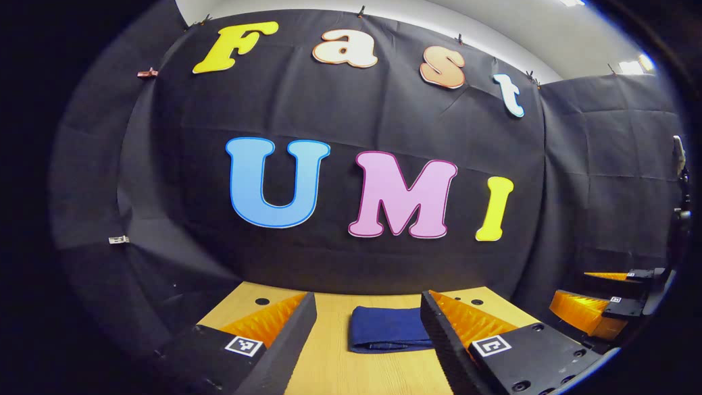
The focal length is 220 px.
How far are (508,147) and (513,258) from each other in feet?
1.773

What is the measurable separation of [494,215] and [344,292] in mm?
665

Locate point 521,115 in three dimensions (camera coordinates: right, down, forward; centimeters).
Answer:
(74.8, -42.1, 66.8)

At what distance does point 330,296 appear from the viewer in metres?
0.747

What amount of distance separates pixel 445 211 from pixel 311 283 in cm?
56.4

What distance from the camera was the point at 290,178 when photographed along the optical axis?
65.5 cm

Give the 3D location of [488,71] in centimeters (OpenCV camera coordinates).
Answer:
(61.6, -66.2, 67.9)

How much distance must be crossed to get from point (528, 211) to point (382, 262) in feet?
2.207

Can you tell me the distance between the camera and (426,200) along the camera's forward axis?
0.673m

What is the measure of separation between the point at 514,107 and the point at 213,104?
4.027ft

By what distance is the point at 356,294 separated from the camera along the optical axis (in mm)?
746

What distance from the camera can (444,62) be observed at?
0.668 m

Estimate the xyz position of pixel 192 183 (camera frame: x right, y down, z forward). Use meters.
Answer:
(-0.596, -0.059, 0.653)

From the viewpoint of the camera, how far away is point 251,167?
65.2 centimetres

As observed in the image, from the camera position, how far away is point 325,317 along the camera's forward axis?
0.623 meters

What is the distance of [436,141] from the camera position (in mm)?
670

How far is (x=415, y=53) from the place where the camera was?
0.676 m

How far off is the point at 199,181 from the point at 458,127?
0.971 meters
